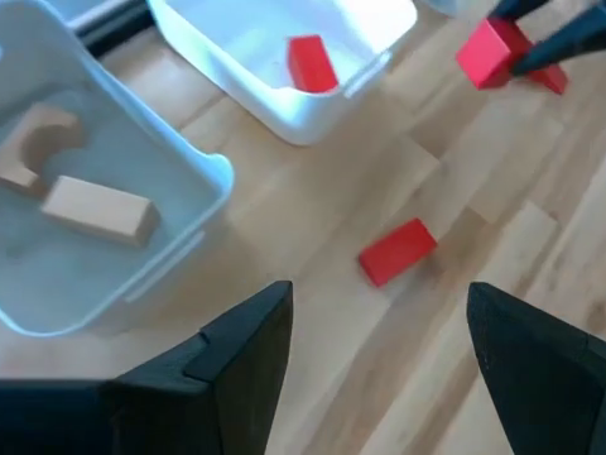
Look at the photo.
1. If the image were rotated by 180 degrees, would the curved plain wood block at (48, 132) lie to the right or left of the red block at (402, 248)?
right
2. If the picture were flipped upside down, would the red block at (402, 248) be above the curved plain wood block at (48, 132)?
yes
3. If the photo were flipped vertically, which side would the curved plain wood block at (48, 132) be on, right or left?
left
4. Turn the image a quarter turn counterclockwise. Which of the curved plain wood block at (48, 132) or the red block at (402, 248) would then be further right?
the red block
